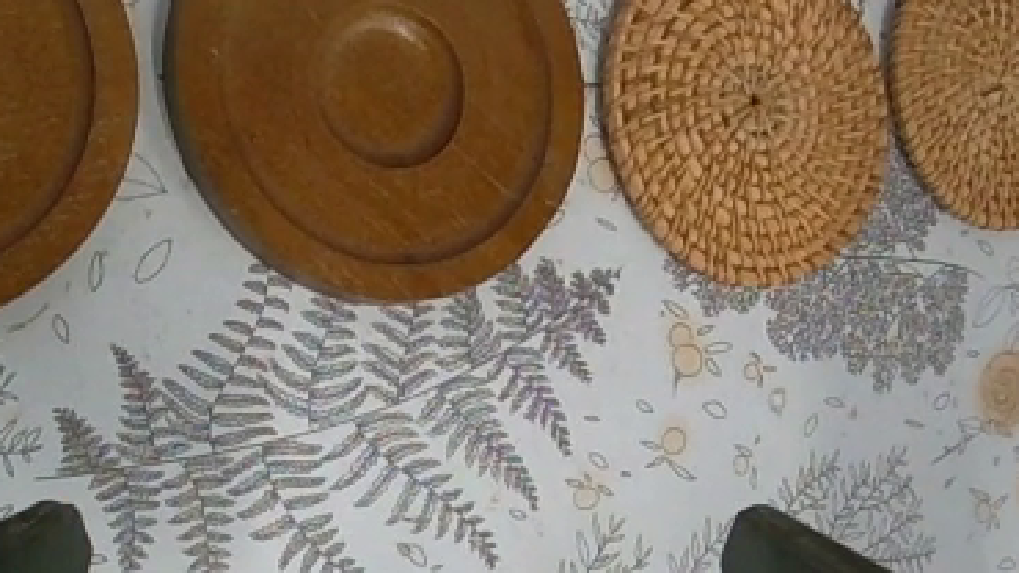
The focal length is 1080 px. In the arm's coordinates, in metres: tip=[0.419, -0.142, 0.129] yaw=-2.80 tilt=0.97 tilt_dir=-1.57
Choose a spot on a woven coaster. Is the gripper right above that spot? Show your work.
Woven coaster: at (742, 75)
Going straight down, the gripper lands at: (192, 480)
Error right in the picture ≈ 0.159 m
Error up in the picture ≈ 0.114 m
Picture right, in the arm's axes = (cos(yaw), sin(yaw)) = (cos(-2.80), sin(-2.80)) = (-0.942, -0.335)
Picture up, in the arm's axes = (-sin(yaw), cos(yaw)) = (0.335, -0.942)
Move = error right × picture right + error up × picture up = 0.159 × (-0.942, -0.335) + 0.114 × (0.335, -0.942) = (-0.112, -0.161) m
Goal = tip + move = (0.419, -0.142) + (-0.112, -0.161) = (0.307, -0.303) m
Distance to move = √((-0.112)² + (-0.161)²) = 0.196 m
Lined up (within 0.02 m)? 0.196 ≥ 0.02, so no
